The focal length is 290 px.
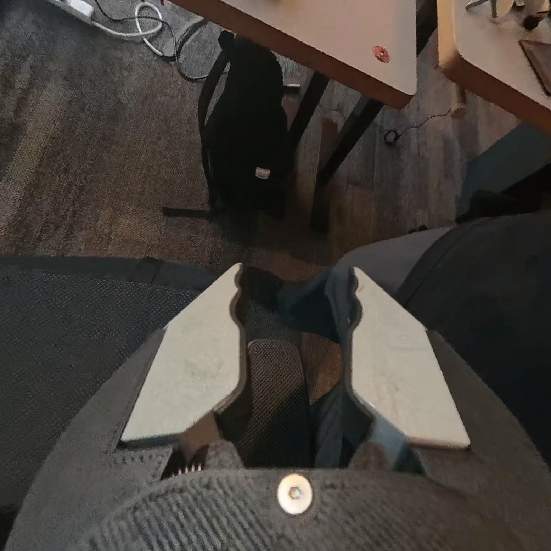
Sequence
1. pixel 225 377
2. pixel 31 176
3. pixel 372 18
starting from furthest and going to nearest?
pixel 31 176
pixel 372 18
pixel 225 377

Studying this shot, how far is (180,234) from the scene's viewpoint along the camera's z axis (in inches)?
40.42

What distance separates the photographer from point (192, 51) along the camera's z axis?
50.02 inches

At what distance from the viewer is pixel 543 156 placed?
3.512ft

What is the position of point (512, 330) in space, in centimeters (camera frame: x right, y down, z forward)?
(14.9, 3.5, 16.4)

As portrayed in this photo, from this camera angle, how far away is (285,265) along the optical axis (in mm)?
1100

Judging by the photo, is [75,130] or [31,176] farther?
[75,130]

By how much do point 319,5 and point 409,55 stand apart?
0.601 ft

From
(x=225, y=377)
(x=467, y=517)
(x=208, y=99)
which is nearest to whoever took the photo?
(x=467, y=517)

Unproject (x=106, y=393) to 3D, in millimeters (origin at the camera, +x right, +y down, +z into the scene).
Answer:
(-42, 30, 74)

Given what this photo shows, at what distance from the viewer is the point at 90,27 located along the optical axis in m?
1.164

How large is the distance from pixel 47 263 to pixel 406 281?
464 millimetres

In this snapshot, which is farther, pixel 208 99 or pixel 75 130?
pixel 75 130

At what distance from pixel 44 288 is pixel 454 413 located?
0.472 m

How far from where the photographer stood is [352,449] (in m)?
0.228

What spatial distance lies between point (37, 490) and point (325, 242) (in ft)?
3.830

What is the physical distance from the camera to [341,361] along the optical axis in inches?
40.96

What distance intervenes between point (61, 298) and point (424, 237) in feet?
1.482

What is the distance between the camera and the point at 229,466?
0.181 feet

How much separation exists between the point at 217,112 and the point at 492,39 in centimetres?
62.3

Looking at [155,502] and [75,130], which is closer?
[155,502]

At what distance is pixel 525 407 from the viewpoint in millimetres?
142

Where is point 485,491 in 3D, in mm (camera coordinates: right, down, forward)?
(40, 41, 48)
